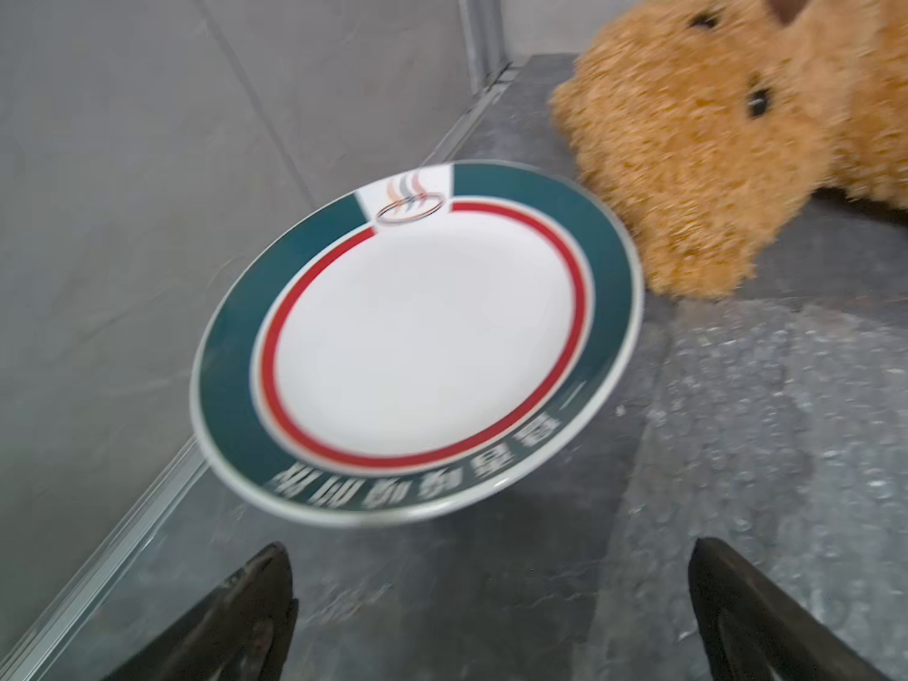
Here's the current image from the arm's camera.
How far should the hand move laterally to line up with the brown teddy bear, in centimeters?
9.5 centimeters right

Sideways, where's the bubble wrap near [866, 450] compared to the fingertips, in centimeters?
14.3 centimeters right

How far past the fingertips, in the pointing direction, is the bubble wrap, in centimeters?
About 5.9 centimeters

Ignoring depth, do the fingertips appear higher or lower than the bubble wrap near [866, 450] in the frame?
Lower

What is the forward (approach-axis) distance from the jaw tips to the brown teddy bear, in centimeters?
About 13.0 centimeters

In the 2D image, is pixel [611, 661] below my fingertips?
Yes

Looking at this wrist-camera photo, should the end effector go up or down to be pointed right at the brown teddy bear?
Up

